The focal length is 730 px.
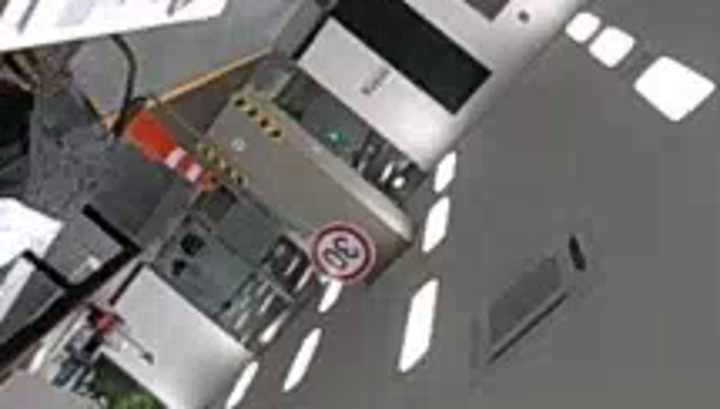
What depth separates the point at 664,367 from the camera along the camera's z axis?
2.986m

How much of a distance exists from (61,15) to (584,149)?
189.50 inches

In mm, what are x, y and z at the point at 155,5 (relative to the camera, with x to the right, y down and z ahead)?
(-461, -451, 1593)

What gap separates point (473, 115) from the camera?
30.724 feet

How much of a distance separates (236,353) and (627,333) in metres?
7.481

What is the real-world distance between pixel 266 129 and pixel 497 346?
4427 millimetres

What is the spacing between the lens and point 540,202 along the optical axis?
18.116ft

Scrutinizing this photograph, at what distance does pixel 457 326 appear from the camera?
513.8 centimetres

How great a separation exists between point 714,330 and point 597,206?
5.830 feet

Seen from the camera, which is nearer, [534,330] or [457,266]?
[534,330]

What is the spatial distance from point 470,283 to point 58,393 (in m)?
4.063

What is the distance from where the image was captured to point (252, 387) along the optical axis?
9.824 metres

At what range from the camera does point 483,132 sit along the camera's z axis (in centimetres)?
893.9

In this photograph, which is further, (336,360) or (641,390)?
(336,360)

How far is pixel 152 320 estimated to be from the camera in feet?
32.750

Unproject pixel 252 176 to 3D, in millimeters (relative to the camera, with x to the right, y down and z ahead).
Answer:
(-1225, -321, 8128)

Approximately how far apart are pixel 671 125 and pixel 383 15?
5.066 metres

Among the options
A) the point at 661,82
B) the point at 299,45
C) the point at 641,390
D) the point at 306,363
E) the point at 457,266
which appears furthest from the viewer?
the point at 299,45

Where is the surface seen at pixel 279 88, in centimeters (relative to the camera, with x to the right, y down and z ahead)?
(-105.4, -148.0, 931.2)

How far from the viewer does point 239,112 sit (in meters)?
7.976

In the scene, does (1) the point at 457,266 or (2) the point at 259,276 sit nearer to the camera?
(1) the point at 457,266

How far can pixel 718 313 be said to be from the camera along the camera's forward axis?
2983 millimetres

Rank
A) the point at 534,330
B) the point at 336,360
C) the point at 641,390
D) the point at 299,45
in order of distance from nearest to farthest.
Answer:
1. the point at 641,390
2. the point at 534,330
3. the point at 336,360
4. the point at 299,45
